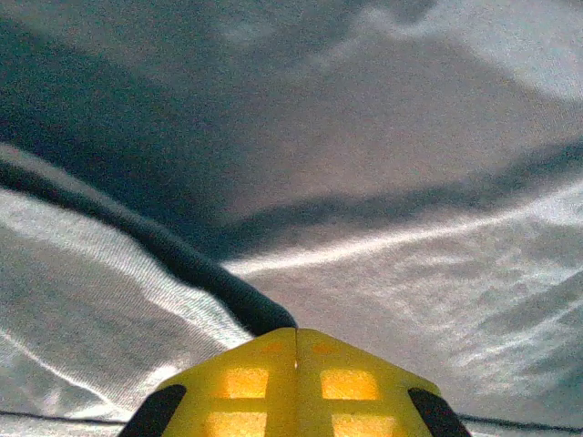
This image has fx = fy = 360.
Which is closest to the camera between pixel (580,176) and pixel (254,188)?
Pixel (254,188)
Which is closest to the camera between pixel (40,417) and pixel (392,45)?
Pixel (392,45)
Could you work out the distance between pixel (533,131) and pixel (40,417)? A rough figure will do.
27 cm
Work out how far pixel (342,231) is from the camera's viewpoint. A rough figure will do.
16 cm
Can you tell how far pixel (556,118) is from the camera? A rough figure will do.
17 cm
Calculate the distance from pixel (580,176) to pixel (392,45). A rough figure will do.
13 cm
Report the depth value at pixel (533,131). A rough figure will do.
17 cm
